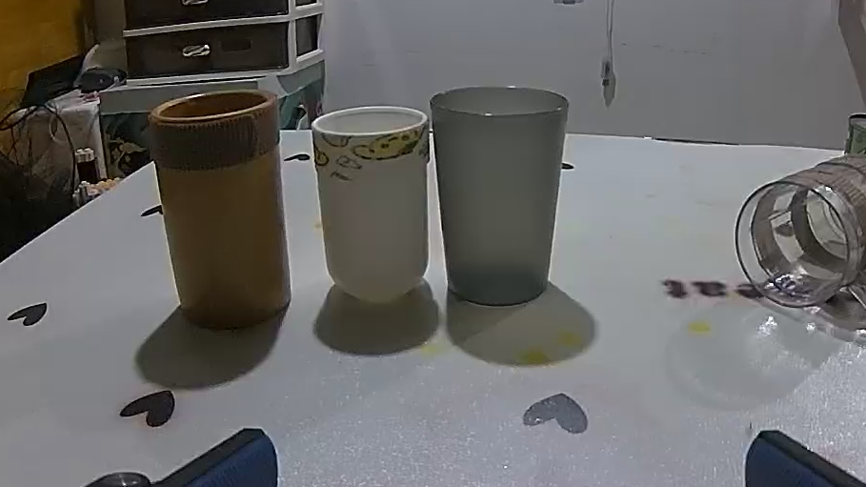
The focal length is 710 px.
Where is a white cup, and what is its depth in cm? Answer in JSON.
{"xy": [372, 153], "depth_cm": 34.8}
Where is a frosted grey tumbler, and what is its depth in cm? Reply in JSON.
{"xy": [499, 140], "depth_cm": 34.7}
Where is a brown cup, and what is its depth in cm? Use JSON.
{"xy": [213, 145], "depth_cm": 32.0}
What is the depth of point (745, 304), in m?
0.40
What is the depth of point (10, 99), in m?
1.02
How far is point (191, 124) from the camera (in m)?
0.31
